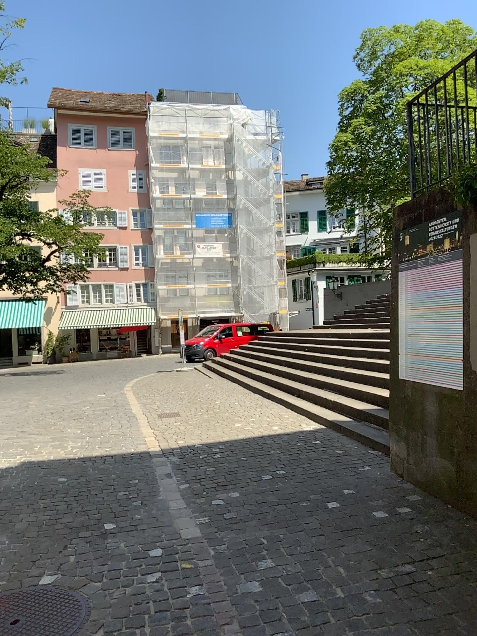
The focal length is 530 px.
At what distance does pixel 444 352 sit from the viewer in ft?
13.0

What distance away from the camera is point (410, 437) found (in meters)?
4.47

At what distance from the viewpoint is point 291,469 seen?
16.3ft

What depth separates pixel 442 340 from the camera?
400 centimetres

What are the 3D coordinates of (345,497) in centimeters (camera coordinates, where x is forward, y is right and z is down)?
(415, 83, 142)

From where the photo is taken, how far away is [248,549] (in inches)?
131

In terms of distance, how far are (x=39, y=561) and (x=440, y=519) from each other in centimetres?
262

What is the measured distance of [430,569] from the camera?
2.93m

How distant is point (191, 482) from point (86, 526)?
115 cm

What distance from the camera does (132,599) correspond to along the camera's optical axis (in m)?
2.80

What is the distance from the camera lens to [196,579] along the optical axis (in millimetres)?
2990

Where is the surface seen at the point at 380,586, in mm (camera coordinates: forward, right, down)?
(2787, 739, 1420)

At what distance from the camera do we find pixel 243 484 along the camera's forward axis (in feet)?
15.2

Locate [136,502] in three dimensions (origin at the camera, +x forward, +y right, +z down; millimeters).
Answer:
(4328, -839, 1516)
